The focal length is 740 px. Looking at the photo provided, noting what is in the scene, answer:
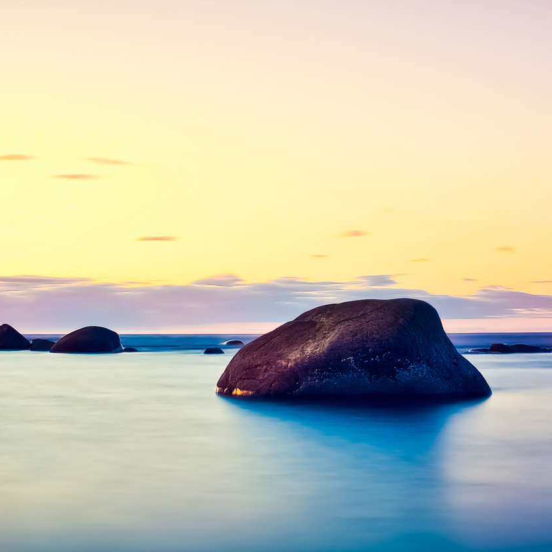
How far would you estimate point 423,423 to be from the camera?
12093mm

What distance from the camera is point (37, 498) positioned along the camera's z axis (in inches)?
282

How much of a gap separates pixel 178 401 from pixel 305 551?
11.5 metres

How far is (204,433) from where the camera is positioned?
1157 centimetres

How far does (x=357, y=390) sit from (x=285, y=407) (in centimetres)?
190

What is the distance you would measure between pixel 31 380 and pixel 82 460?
14597 mm

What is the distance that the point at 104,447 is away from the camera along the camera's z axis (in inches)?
407

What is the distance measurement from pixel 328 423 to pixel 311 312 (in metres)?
5.32

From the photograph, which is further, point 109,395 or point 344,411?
point 109,395

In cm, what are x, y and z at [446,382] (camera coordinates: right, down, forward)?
(373, 233, 1618)

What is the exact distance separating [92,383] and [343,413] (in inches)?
417

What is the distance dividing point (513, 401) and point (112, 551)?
1230cm

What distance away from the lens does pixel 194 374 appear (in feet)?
85.6

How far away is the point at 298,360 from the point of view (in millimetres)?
15787

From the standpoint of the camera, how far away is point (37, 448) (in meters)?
10.3

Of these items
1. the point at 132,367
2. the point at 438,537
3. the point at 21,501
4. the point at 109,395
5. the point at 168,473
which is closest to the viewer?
the point at 438,537

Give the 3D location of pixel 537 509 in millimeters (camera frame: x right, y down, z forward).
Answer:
(2306, 2061, 6544)

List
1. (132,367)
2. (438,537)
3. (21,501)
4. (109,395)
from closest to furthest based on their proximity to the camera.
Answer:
1. (438,537)
2. (21,501)
3. (109,395)
4. (132,367)

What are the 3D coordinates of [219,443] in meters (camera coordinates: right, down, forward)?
(-0.80, 2.38, 10.59)

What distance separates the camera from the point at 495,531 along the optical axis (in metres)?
5.84

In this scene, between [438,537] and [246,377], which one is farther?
[246,377]

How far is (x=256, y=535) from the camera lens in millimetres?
5865

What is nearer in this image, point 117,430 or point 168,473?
point 168,473
